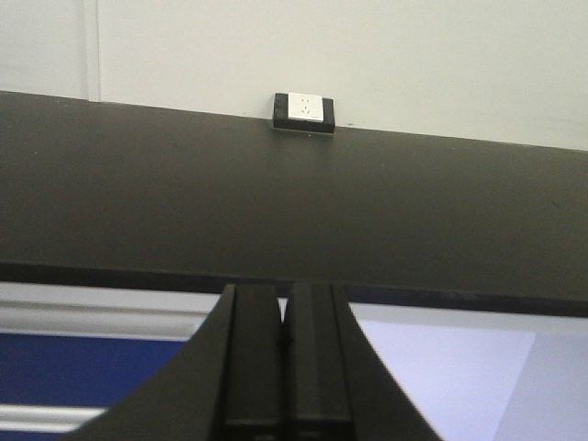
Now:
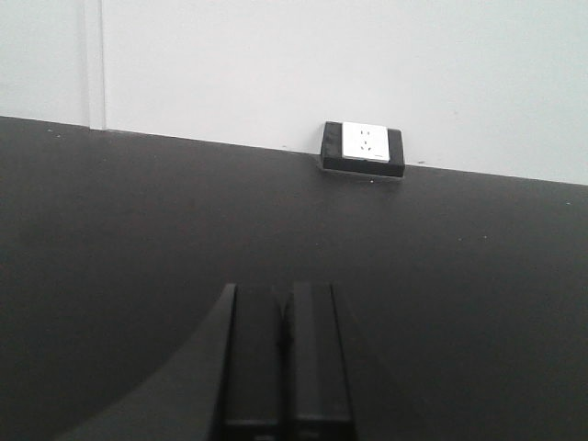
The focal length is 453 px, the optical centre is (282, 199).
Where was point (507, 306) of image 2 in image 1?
[384, 195]
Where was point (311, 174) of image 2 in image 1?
[265, 132]
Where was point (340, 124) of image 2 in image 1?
[286, 94]
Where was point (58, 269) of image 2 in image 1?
[96, 174]
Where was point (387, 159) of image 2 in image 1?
[321, 119]
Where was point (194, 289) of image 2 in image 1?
[185, 185]
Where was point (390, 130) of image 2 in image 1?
[324, 98]
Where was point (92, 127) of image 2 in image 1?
[90, 100]
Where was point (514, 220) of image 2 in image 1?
[407, 157]
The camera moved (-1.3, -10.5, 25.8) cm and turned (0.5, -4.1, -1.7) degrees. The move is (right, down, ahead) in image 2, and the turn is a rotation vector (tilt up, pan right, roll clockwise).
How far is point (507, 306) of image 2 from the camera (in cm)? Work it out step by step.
In image 1: (384, 195)
Lens distortion: small
Corrected for the turn = (384, 195) rotated by (-0.5, 4.1, 1.7) degrees = (419, 202)
Shift in y = 202 - 306 = -104 px
Pixels from centre = 202 - 199 = 3 px
Depth = (focal length * move down - pixels from centre * move ahead) / shift = (453 * (-10.5) - 3 * 25.8) / (-104) = (-4756.5 - 77.4) / (-104) = -4833.9 / (-104) = 46.5 cm
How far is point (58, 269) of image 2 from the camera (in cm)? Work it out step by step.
In image 1: (96, 174)
Lens distortion: small
Corrected for the turn = (96, 174) rotated by (-0.5, 4.1, 1.7) degrees = (134, 174)
Shift in y = 174 - 269 = -95 px
Pixels from centre = 174 - 199 = -25 px
Depth = (focal length * move down - pixels from centre * move ahead) / shift = (453 * (-10.5) - (-25) * 25.8) / (-95) = (-4756.5 - (-645)) / (-95) = -4111.5 / (-95) = 43.3 cm
